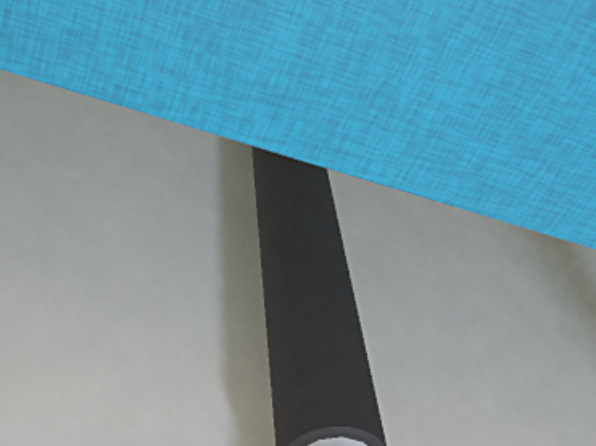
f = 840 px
The spot at (445, 358): less than 150 cm from camera?
[A] No
[B] Yes
B
i need the depth for the spot at (337, 359)
[A] 165 cm
[B] 108 cm
[C] 71 cm
[D] 251 cm
C
what is distance of the spot at (242, 105) to the camera
[A] 26 cm
[B] 14 cm
[C] 50 cm
[D] 7 cm
C
Work out how far the spot at (567, 272) is from the camera's viewpoint.
[A] 176 cm
[B] 118 cm
[C] 262 cm
B
For this image, determine the depth of the spot at (451, 184).
[A] 54 cm
[B] 32 cm
A
